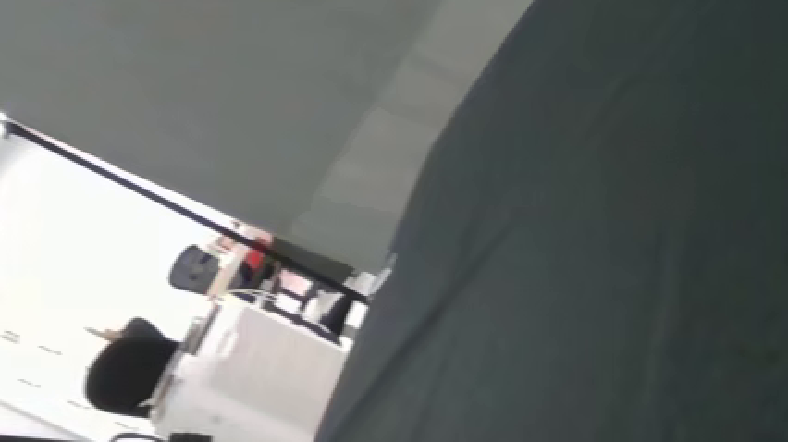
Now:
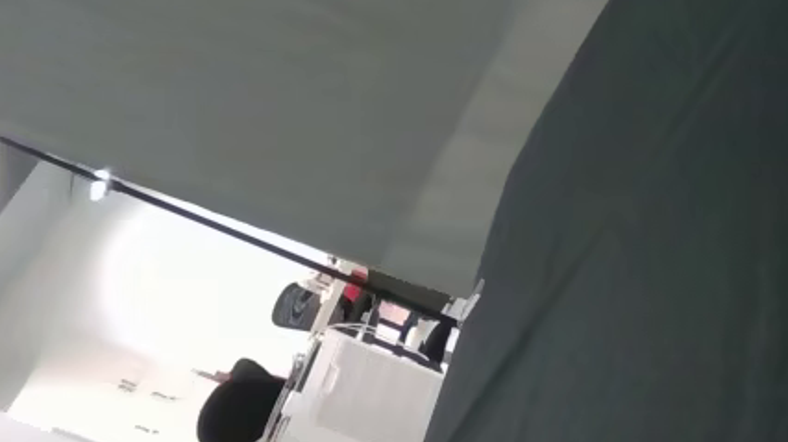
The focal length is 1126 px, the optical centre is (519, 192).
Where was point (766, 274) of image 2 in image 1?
[671, 268]
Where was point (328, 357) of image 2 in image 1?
[226, 322]
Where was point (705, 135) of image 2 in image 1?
[625, 135]
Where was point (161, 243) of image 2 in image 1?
[58, 193]
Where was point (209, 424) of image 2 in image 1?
[96, 381]
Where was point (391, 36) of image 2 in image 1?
[317, 4]
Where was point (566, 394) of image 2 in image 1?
[474, 369]
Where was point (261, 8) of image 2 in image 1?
out of view
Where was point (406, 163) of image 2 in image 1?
[321, 133]
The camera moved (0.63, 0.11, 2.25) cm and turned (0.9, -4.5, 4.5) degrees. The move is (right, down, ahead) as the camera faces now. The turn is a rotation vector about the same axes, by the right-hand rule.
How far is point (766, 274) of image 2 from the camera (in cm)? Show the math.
Match in image 1: (671, 268)
Lens distortion: small
Corrected for the turn = (671, 268) rotated by (-0.9, 4.5, -4.5) degrees = (769, 271)
Shift in x = 769 - 766 = 3 px, too small to triangulate
Estimated depth: about 32.1 cm
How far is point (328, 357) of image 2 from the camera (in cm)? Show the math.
Match in image 1: (226, 322)
Lens distortion: small
Corrected for the turn = (226, 322) rotated by (-0.9, 4.5, -4.5) degrees = (330, 356)
Shift in x = 330 - 328 = 2 px, too small to triangulate
Estimated depth: about 283.8 cm
